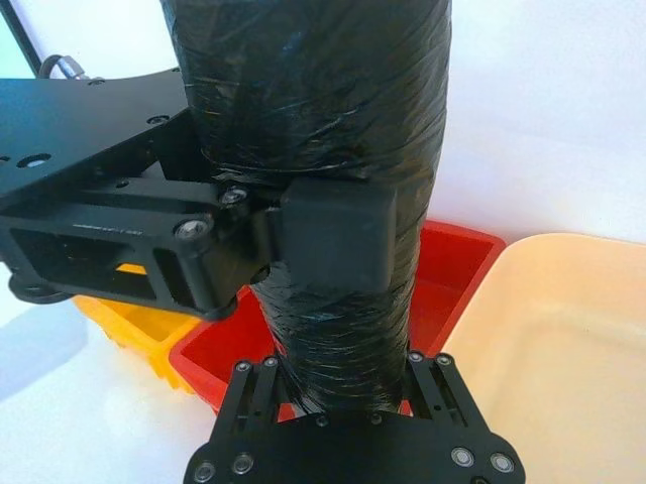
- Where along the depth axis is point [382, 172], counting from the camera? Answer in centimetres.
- Maybe 8.0cm.
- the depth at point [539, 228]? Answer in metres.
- Roughly 0.347m from the viewpoint.
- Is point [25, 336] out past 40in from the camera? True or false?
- False
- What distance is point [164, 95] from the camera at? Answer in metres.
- Maybe 0.104m.
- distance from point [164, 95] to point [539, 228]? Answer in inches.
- They're about 13.3in apart.
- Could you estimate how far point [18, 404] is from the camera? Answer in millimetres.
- I'd estimate 373mm.
